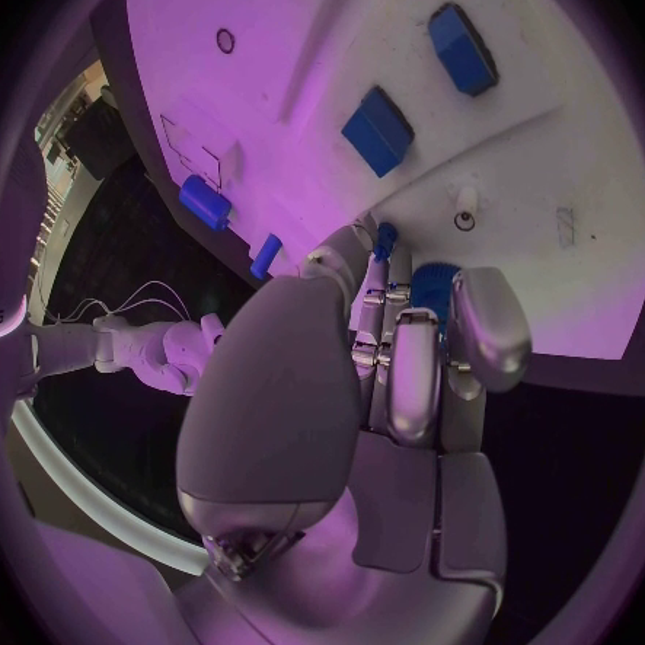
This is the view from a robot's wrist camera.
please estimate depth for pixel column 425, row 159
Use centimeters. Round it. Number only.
6
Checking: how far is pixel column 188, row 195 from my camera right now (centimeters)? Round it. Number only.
18
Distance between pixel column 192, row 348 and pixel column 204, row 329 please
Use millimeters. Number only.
33
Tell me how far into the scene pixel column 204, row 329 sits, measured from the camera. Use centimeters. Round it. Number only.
31
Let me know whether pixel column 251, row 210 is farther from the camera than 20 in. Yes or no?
no
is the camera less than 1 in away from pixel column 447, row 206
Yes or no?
no
